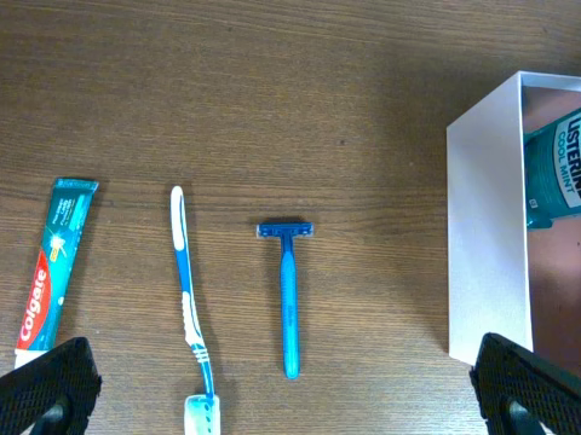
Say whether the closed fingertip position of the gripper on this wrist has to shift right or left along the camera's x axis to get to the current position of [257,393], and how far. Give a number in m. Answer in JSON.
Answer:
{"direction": "left", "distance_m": 0.023}

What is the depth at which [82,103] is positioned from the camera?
12.23 inches

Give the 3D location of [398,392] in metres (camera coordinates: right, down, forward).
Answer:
(0.082, 0.132, 0.295)

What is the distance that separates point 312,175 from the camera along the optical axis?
31.9cm

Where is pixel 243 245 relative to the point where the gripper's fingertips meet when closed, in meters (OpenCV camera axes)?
(-0.035, -0.012, 0.208)

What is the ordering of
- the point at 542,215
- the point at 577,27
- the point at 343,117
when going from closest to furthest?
the point at 542,215
the point at 343,117
the point at 577,27

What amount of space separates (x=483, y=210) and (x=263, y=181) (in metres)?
0.162

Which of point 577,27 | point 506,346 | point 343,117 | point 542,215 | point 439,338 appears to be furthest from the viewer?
point 577,27

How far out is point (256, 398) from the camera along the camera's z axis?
285 mm

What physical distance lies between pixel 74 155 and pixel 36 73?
0.253 ft

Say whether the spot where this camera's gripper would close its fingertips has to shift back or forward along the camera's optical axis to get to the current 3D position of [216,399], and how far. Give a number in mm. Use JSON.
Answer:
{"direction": "forward", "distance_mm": 179}

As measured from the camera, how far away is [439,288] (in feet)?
1.024

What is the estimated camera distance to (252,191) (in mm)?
312

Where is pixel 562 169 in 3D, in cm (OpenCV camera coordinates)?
(17.4, -3.1, 25.0)

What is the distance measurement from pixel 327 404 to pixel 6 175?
296mm

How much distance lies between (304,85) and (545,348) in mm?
290

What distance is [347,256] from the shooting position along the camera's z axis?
310mm

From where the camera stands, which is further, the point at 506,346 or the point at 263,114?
the point at 263,114

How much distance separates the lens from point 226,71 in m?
0.328

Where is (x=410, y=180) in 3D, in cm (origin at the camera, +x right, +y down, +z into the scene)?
(10.0, -3.1, 32.6)

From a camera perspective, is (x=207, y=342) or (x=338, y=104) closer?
(x=207, y=342)

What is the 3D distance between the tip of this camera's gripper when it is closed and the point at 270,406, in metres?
0.217

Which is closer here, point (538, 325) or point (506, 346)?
point (506, 346)

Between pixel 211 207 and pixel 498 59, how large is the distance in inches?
11.38

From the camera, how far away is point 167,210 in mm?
302

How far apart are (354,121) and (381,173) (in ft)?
0.164

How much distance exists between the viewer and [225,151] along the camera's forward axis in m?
0.315
